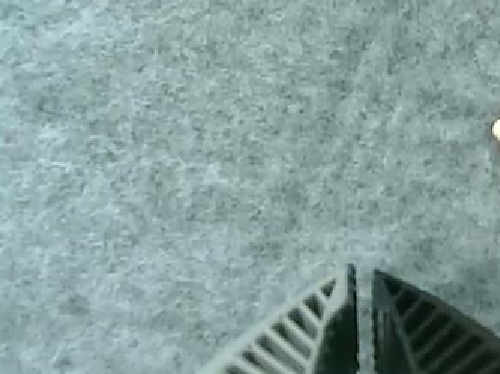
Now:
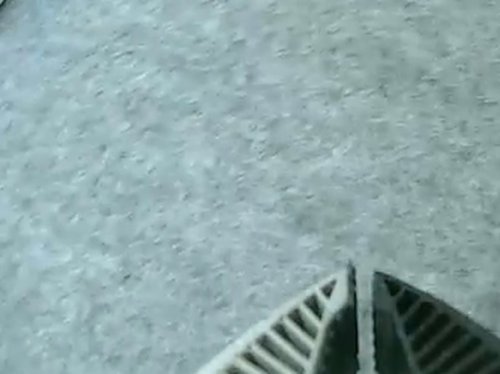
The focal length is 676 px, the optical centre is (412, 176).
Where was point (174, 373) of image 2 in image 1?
out of view
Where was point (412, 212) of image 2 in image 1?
[187, 88]
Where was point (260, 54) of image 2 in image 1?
out of view
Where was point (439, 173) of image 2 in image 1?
[221, 37]
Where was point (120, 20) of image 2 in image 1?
out of view
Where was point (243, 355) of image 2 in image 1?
on the gripper
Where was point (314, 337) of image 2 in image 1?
on the gripper
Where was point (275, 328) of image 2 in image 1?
on the gripper
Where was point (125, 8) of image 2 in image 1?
out of view
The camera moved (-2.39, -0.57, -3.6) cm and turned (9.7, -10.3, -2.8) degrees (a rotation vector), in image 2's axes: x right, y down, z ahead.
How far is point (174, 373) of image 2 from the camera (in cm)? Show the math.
Same point in image 1: out of view, so can't triangulate
Depth ≈ 19.9 cm
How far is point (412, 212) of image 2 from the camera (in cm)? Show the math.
Same point in image 1: (187, 88)
Lens distortion: small
Corrected for the turn = (187, 88) rotated by (-9.7, 10.3, 2.8) degrees = (319, 197)
Parallax in x = 319 - 412 = -93 px
Pixels from centre = 319 - 412 = -93 px
Depth = (focal length × move right - pixels from centre × move ahead) / parallax = (676 × (-2.39) - (-93) × (-3.6)) / (-93) = (-1615.64 - 334.8) / (-93) = -1950.44 / (-93) = 21.0 cm
